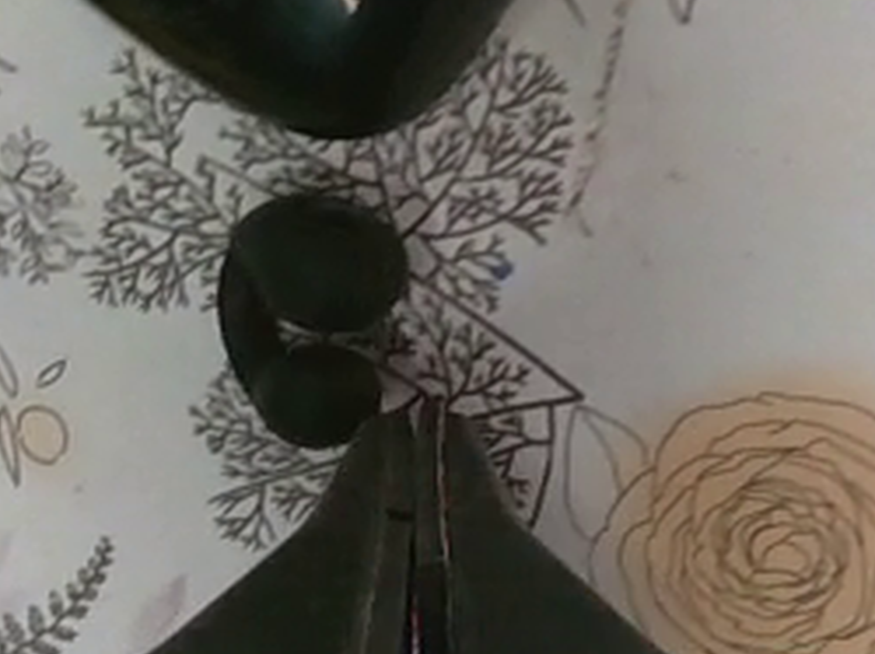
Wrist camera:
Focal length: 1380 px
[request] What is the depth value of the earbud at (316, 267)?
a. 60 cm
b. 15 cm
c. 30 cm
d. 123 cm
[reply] b
